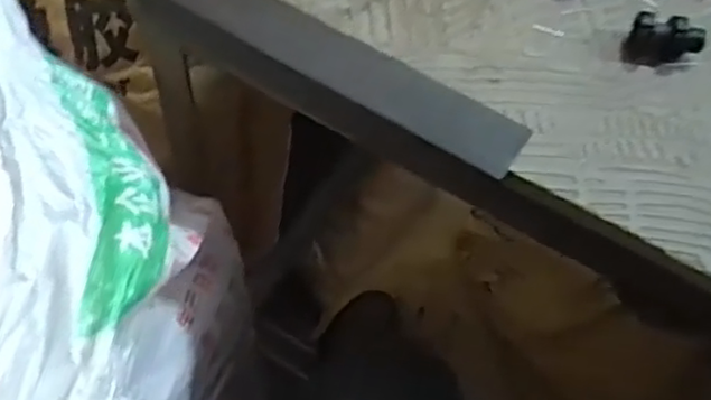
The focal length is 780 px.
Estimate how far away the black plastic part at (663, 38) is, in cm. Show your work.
Edges: (627, 36), (704, 46)
True size ≈ 4.3 cm
Apparent size = √((704 - 627)² + (46 - 36)²) = 78 px
Distance = focal length · true size / apparent size = 780 · 4.3 / 78 = 43.0 cm
